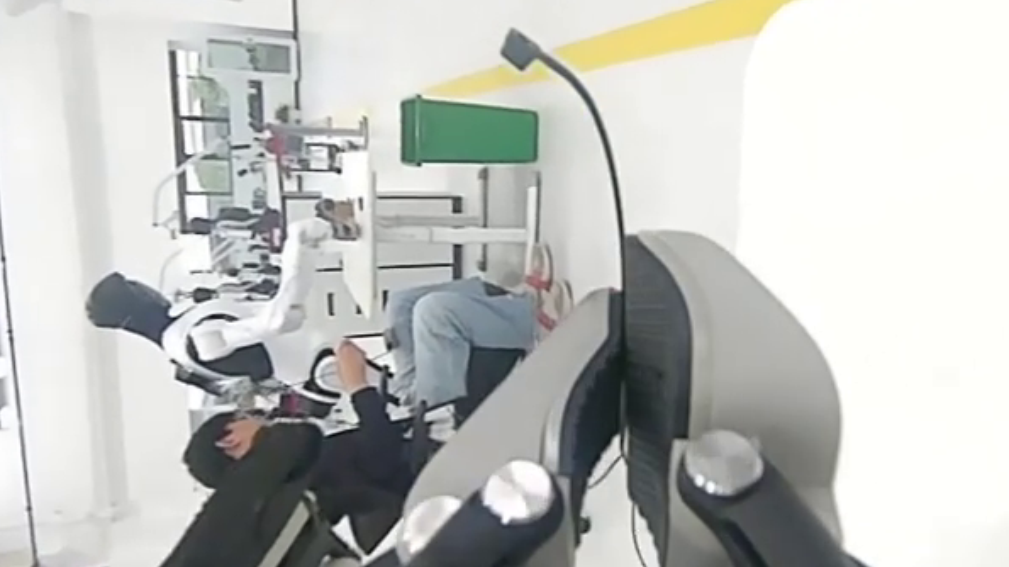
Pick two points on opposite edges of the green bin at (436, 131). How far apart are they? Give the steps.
Actual size ≈ 47.8 cm
Opposite edges: (402, 130), (536, 130)
Size in the image = 536 - 402 = 134 px
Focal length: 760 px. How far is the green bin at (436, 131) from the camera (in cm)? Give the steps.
Distance = focal length · actual size / size in the image = 760 · 47.8 / 134 = 271.1 cm
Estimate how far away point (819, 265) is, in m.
0.474
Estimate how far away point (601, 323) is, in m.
0.118
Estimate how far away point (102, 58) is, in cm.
597.3
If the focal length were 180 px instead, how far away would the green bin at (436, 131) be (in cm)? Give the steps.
Distance = focal length · actual size / size in the image = 180 · 47.8 / 134 = 64.2 cm
